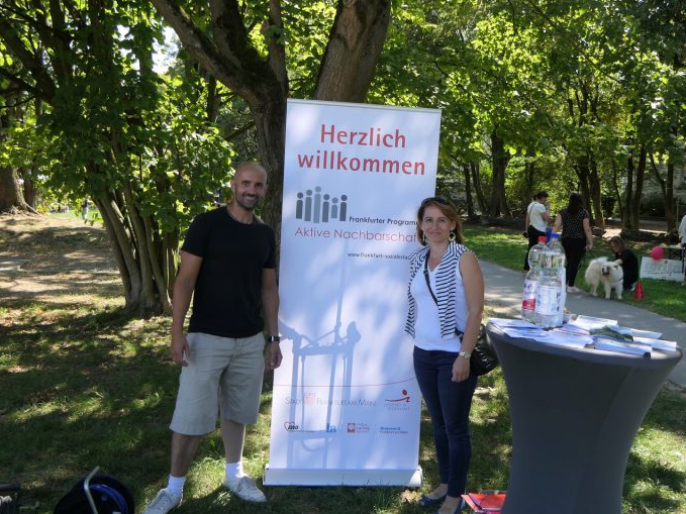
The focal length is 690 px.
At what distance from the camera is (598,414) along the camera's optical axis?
2877 mm

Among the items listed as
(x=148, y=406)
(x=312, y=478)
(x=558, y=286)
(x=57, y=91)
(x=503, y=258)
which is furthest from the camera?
(x=503, y=258)

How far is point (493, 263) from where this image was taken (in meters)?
17.5

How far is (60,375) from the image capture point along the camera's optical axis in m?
7.45

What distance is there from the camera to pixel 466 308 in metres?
3.86

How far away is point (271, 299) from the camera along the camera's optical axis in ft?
14.4

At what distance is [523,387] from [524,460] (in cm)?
38

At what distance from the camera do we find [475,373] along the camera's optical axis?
391 centimetres

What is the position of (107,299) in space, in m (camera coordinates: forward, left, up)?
(12.18, 4.04, -0.72)

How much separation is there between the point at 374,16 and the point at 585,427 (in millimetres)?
4115

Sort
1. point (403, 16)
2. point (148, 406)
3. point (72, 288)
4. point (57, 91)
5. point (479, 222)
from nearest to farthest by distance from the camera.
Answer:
point (148, 406), point (57, 91), point (403, 16), point (72, 288), point (479, 222)

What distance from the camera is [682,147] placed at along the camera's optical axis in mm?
6876

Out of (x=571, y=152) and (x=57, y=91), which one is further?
(x=571, y=152)

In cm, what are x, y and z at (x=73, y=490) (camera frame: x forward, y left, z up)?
(381, 143, -124)

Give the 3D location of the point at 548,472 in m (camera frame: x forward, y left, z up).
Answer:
(3.08, -0.91, -0.96)

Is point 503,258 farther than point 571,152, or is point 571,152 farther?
point 503,258

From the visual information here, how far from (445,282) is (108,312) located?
7763 millimetres

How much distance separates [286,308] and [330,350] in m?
0.41

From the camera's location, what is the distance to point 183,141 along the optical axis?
8.18m

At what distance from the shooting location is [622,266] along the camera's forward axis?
41.1 feet

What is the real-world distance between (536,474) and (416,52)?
22.9 ft

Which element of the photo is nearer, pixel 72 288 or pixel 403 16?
pixel 403 16

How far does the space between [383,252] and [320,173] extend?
65cm
